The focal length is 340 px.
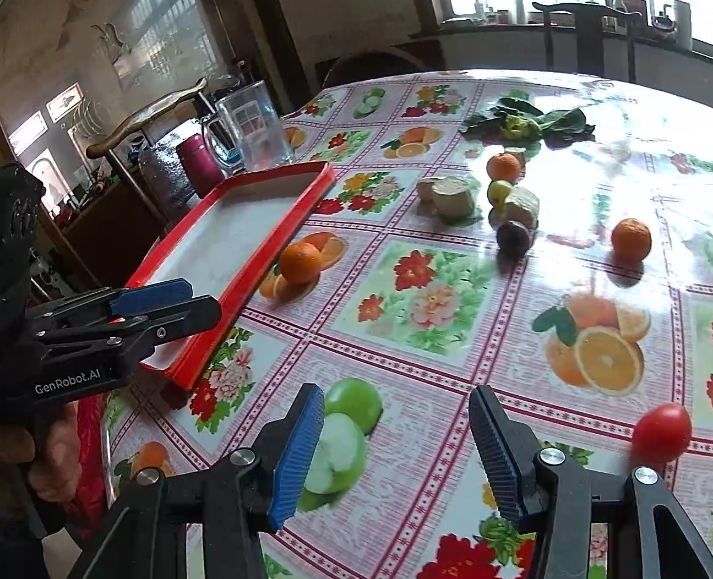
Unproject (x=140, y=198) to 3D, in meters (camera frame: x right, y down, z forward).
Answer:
(-0.571, -0.239, 0.736)

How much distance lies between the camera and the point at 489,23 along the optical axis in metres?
1.138

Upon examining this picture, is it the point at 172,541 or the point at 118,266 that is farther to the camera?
the point at 118,266

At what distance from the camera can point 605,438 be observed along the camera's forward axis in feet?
0.418

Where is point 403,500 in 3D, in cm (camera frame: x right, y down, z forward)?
(2.1, 10.6, 14.5)

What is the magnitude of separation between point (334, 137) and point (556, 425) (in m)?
0.519

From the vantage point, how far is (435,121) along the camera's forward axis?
443mm

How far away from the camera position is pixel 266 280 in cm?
30.8

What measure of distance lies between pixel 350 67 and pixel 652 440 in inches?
80.61

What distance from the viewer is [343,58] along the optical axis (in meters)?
1.624

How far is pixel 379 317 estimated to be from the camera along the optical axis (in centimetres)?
23.6

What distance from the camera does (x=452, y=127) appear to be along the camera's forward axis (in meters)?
0.420

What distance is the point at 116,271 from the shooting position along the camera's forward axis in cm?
111.5

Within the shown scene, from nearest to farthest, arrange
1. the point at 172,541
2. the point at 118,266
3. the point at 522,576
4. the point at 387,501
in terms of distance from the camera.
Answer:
the point at 172,541 → the point at 522,576 → the point at 387,501 → the point at 118,266

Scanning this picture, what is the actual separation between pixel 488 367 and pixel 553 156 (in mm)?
278

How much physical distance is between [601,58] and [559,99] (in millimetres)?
1048

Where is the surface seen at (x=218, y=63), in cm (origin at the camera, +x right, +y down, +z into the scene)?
(-77.1, -119.9, 140.6)

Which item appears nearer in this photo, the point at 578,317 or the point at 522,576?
the point at 522,576

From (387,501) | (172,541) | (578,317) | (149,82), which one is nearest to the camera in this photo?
(172,541)

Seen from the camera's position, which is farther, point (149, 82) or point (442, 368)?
point (149, 82)

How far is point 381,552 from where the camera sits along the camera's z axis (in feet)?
0.421

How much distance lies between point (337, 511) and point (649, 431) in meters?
0.163

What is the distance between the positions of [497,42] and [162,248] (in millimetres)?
1573
